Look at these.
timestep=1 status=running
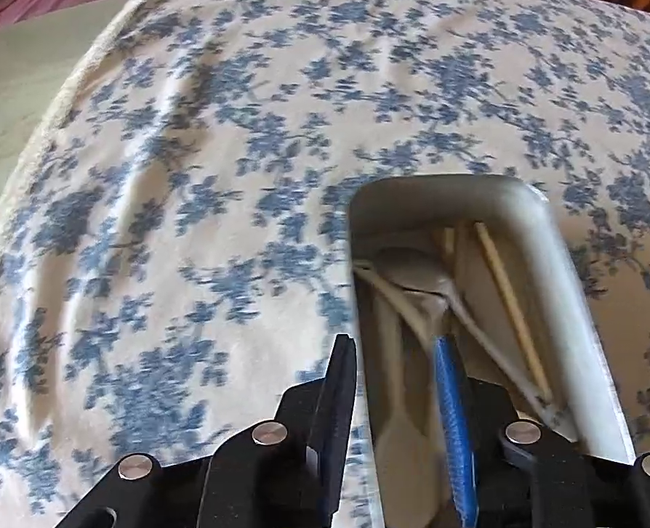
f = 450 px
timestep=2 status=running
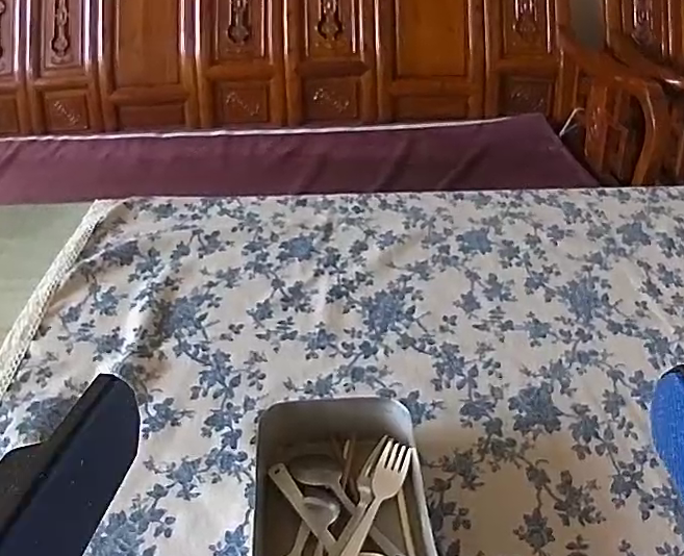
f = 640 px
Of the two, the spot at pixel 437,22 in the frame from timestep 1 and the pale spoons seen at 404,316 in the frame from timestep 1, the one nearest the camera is the pale spoons seen at 404,316 in the frame from timestep 1.
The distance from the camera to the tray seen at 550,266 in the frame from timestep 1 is 240 mm.
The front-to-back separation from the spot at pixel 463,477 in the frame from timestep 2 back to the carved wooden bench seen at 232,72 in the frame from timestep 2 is 985 mm.
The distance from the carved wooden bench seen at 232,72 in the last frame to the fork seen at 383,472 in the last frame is 1232 mm.
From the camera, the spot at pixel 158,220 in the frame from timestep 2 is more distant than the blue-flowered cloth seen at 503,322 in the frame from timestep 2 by 213 mm.
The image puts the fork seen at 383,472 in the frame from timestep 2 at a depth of 506 mm.
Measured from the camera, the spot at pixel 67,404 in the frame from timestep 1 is 240 mm away.
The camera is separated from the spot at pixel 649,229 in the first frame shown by 292 mm.
